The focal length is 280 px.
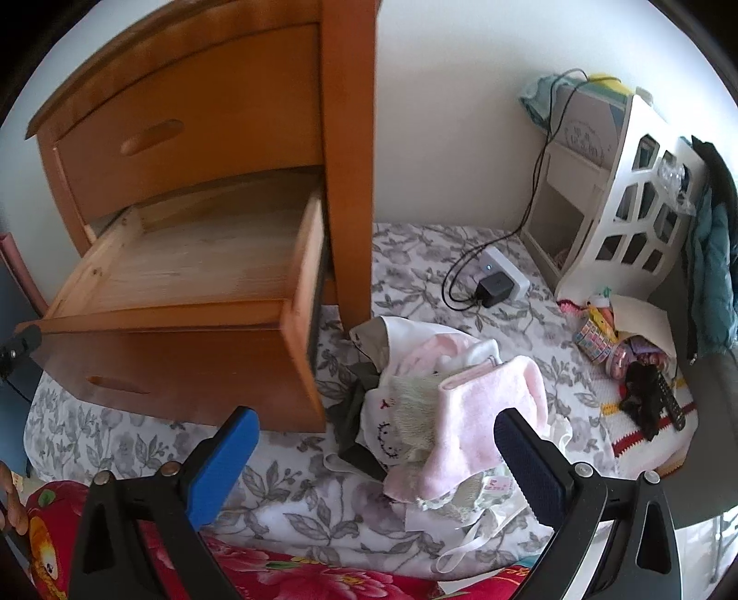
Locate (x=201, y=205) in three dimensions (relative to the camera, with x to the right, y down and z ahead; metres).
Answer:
(-0.269, -0.187, 0.355)

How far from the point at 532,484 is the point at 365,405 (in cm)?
22.5

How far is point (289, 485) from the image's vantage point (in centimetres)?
29.9

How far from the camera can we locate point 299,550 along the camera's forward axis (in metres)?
0.232

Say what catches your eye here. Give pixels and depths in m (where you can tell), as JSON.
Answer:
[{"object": "floral sheet", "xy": [294, 503], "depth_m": 0.279}, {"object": "white lattice shelf", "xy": [636, 202]}, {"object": "black charger", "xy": [492, 289], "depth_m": 0.469}]

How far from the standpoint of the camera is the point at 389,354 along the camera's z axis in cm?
32.7

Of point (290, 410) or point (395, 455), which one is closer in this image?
point (290, 410)

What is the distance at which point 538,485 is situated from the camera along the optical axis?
0.222 ft

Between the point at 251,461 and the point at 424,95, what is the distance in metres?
0.725

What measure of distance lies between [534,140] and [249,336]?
72.9cm

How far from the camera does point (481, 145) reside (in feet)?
1.719

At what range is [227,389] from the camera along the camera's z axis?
0.164 m

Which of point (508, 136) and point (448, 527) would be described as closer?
point (448, 527)

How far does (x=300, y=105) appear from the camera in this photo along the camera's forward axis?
0.624ft

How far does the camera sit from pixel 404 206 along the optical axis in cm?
65.9

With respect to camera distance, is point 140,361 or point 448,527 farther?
point 448,527

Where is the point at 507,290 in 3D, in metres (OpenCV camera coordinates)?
(0.244, -0.063, 0.477)

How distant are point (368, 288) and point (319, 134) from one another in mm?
202
